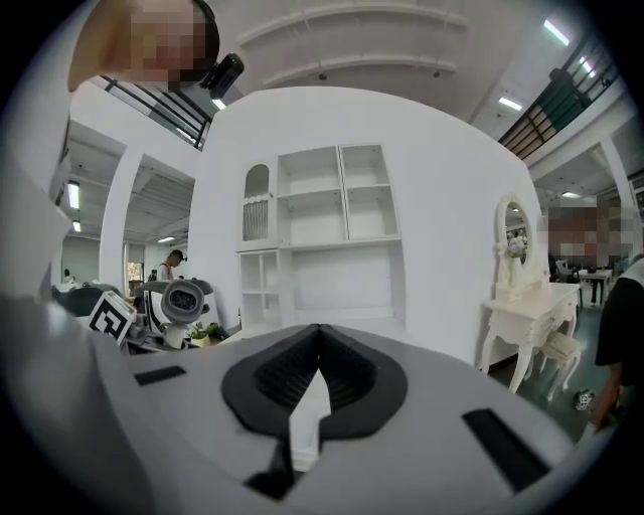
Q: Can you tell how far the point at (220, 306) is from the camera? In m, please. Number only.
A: 1.30
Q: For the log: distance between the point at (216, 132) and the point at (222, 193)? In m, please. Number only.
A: 1.24
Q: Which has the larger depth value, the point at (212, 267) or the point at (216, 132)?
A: point at (216, 132)
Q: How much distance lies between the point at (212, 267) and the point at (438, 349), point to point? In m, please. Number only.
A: 2.12
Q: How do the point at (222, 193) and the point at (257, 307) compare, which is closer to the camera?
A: point at (257, 307)
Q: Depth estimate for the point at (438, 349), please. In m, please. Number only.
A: 0.86
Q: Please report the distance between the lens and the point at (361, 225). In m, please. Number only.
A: 1.05
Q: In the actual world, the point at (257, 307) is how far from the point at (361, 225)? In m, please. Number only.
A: 0.95
